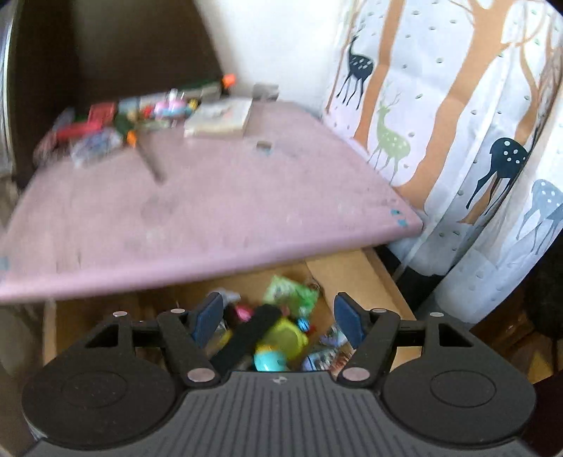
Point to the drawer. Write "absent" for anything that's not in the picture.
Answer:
(355, 277)
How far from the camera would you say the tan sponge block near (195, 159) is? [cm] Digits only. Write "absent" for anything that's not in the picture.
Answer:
absent
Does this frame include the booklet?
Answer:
Yes
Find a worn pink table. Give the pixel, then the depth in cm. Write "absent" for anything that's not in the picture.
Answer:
(218, 210), 23.7 cm
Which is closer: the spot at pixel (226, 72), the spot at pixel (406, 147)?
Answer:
spot at pixel (406, 147)
